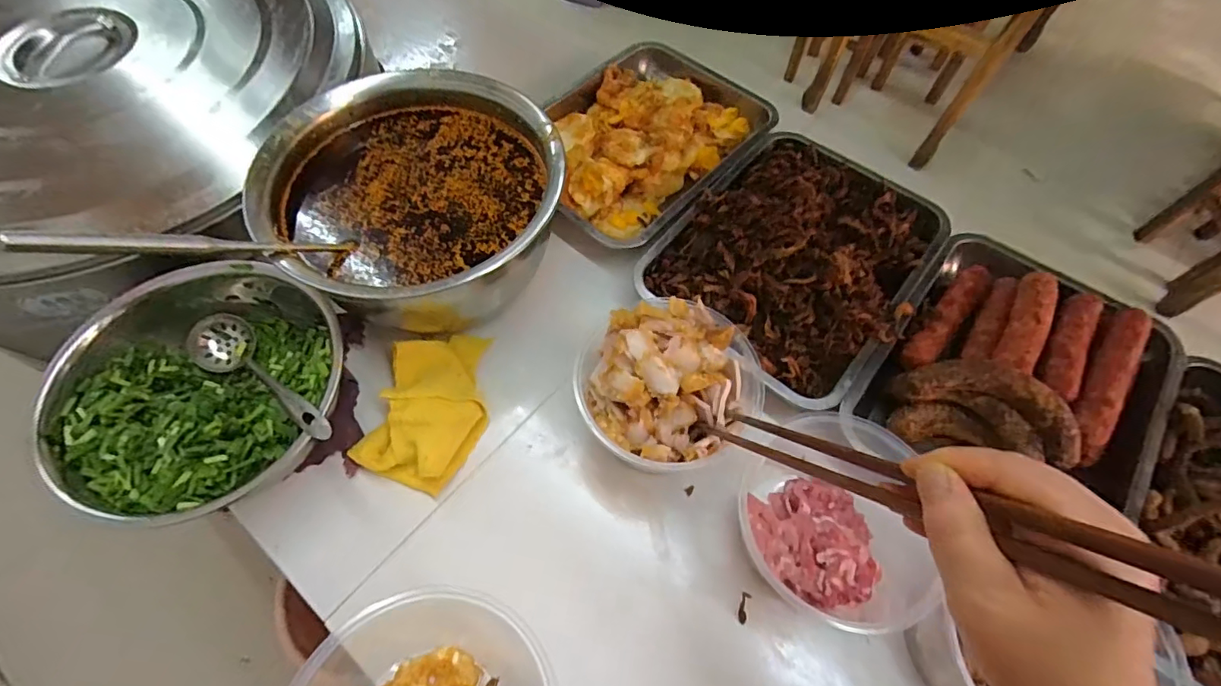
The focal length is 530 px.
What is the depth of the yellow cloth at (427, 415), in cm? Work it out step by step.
Edges: (469, 335), (405, 486)
Real size: about 16.8 cm
Size in the image = sqrt((469 - 405)^2 + (486 - 335)^2) = 164 px
Distance from the camera = focal length * real size / size in the image = 530 * 16.8 / 164 = 54.3 cm
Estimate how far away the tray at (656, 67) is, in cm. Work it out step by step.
Edges: (560, 211), (713, 70)
Real size: about 29.0 cm
Size in the image = sqrt((713 - 560)^2 + (211 - 70)^2) = 208 px
Distance from the camera = focal length * real size / size in the image = 530 * 29.0 / 208 = 73.9 cm
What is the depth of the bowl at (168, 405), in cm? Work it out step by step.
Edges: (39, 392), (339, 392)
Real size: about 29.0 cm
Size in the image = 339 - 39 = 300 px
Distance from the camera = focal length * real size / size in the image = 530 * 29.0 / 300 = 51.2 cm
